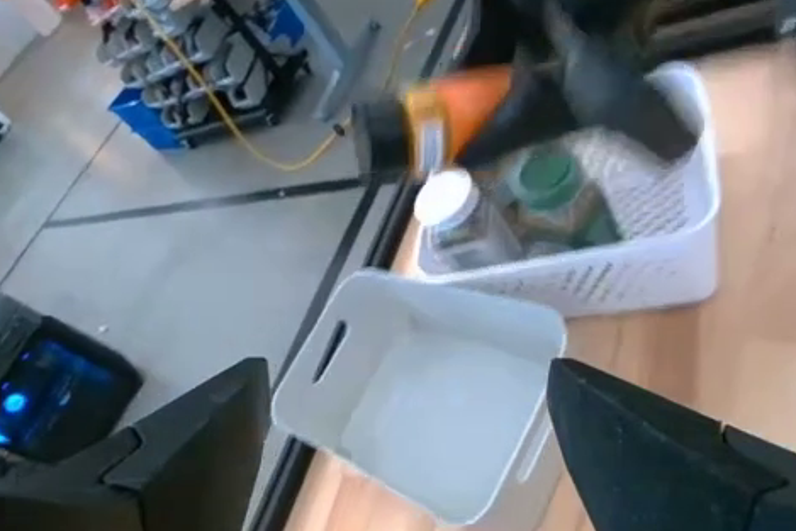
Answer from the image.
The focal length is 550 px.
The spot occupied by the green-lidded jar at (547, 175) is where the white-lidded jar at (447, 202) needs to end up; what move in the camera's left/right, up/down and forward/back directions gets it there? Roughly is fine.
0.06 m to the right, 0.01 m up, 0.04 m back.
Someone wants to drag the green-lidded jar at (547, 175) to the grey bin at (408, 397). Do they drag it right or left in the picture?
Left.
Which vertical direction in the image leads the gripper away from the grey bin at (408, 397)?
Up.
